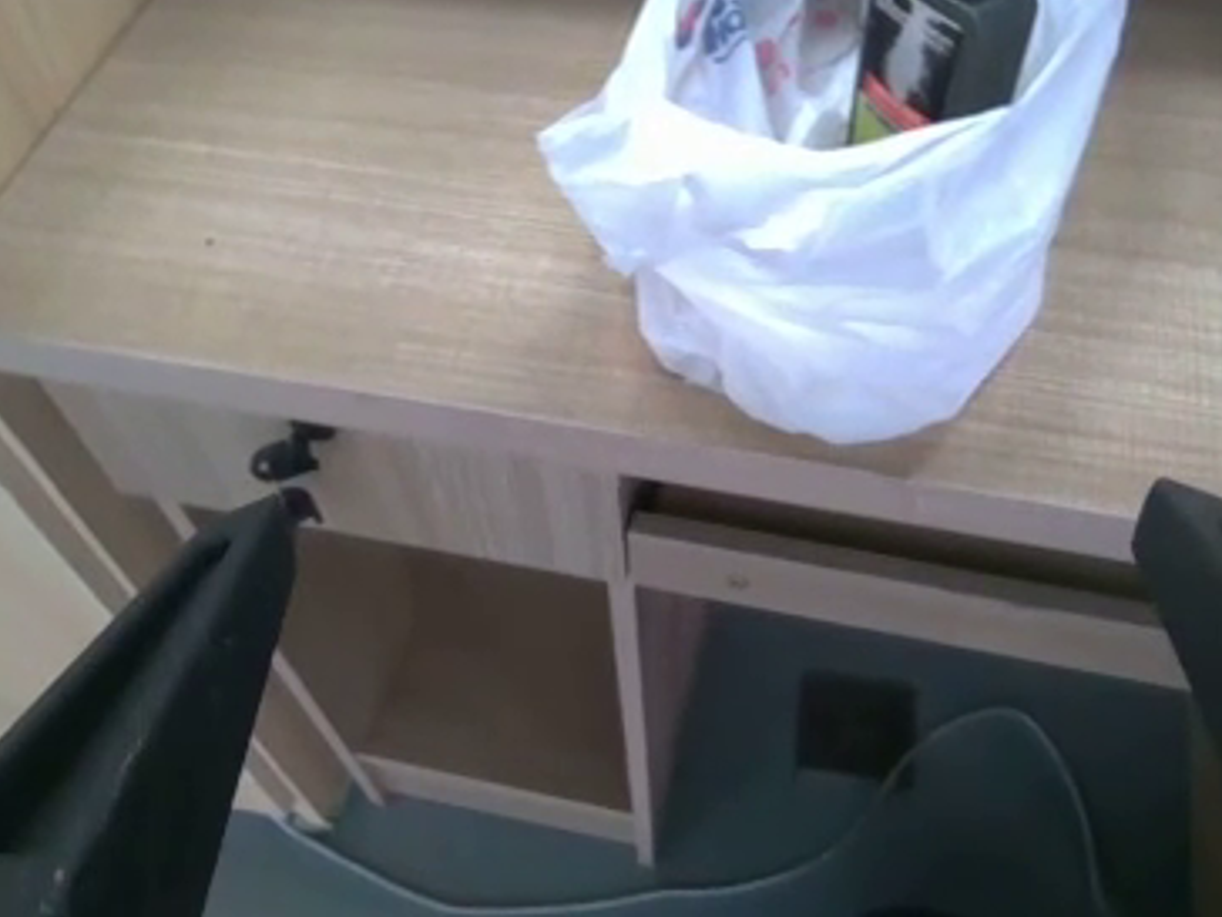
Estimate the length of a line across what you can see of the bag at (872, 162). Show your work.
Actual size ≈ 16.5 cm
Edge pixels: (605, 80), (1058, 220)
Apparent size = √((1058 - 605)² + (220 - 80)²) = 474 px
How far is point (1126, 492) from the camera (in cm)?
40.5
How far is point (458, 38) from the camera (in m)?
0.56
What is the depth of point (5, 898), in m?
0.08
